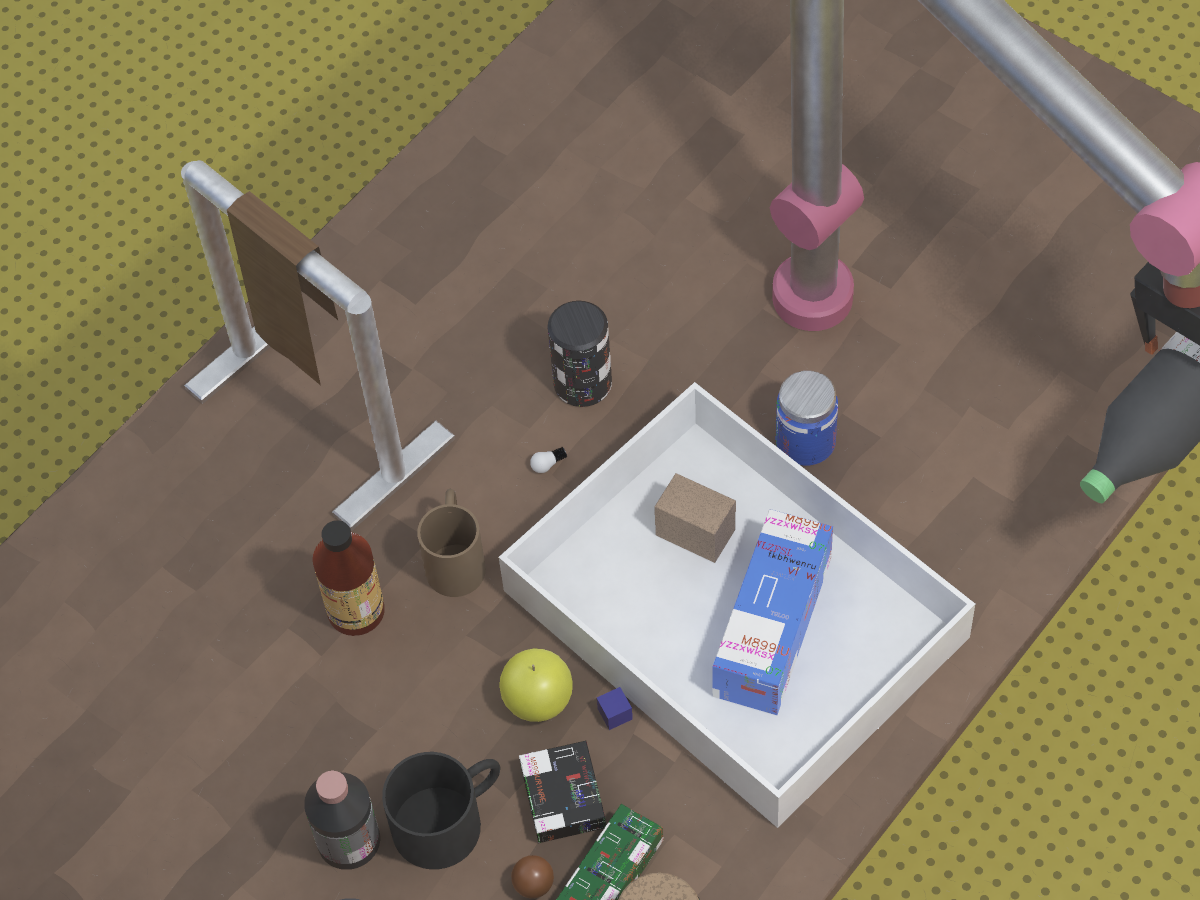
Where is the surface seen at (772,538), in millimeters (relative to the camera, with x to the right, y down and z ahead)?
(182, 93, 2788)

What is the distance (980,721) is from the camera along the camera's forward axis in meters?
3.433

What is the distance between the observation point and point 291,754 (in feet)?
9.064

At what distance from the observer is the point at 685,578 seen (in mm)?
2848

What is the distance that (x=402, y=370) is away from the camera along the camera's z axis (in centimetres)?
300.7

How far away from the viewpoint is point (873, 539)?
280.3 centimetres

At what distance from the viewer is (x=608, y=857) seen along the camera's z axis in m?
2.650

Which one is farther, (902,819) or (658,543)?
(902,819)

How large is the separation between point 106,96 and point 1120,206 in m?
1.683

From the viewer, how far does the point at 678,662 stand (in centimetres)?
279.6

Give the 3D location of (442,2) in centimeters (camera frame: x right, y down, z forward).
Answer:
(-24.5, -69.5, 410.9)

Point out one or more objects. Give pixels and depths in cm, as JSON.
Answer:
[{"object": "jar", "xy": [807, 417], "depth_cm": 283.3}]

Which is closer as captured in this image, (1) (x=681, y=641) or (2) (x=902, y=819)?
(1) (x=681, y=641)

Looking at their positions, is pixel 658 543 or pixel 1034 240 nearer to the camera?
pixel 658 543

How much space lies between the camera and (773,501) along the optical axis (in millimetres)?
2893

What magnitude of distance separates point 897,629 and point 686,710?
243 millimetres

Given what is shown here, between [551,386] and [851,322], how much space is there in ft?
1.149

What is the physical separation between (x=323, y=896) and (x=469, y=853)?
0.153 m
